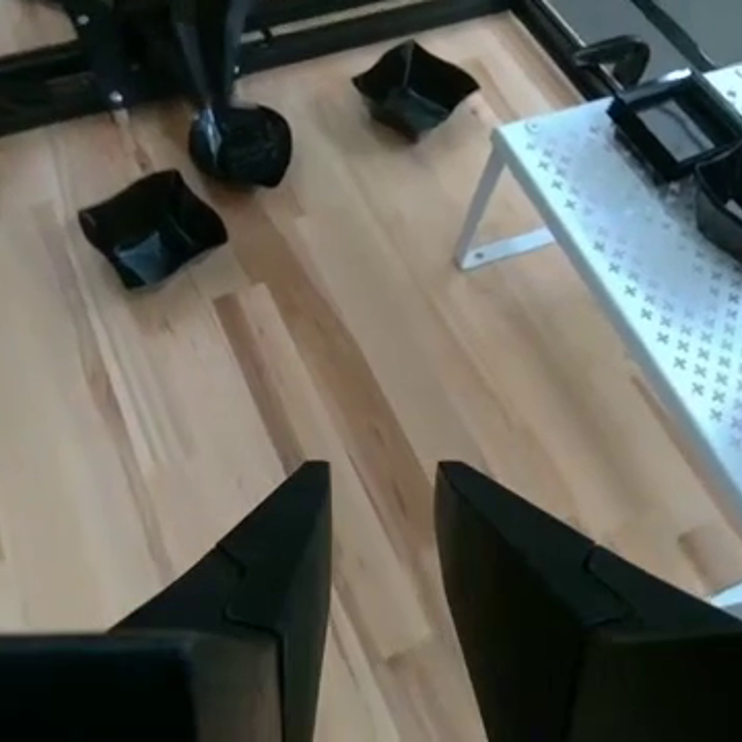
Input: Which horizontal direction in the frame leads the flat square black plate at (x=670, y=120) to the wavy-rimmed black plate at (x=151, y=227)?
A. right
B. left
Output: B
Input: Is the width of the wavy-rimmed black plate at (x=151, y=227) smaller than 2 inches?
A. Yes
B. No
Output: B
